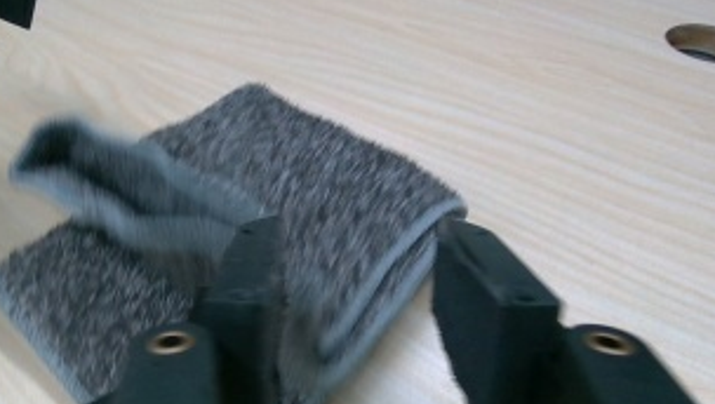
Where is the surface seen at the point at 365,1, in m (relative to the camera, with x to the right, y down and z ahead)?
(0.005, -0.148, 0.384)

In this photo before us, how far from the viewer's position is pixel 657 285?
0.680 ft

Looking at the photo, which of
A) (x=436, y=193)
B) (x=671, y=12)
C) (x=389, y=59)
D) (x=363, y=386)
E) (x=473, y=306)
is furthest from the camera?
(x=671, y=12)

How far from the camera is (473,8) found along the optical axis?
1.234ft

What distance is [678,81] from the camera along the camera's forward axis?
312 millimetres

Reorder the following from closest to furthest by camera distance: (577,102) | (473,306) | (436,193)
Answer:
(473,306)
(436,193)
(577,102)

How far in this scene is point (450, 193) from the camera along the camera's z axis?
20.0cm

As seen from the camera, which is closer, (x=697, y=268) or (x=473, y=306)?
(x=473, y=306)

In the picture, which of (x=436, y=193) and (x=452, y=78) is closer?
(x=436, y=193)

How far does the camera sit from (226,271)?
81mm

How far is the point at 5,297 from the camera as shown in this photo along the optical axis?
0.182m

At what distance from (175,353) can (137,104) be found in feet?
0.852

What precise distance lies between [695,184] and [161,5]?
36.0 centimetres

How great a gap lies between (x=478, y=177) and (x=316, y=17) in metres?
0.188

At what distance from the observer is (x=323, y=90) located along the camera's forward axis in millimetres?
302

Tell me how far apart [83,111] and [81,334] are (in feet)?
0.529

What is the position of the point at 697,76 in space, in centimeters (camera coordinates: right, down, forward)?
(19.6, -7.2, 31.4)

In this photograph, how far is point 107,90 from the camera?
30.1 centimetres

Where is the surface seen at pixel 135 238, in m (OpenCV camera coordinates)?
(-0.084, 0.014, 0.186)

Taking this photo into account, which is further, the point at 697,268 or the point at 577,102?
the point at 577,102

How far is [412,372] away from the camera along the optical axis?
179mm

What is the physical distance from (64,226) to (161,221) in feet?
0.174

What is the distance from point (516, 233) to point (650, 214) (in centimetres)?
6.1
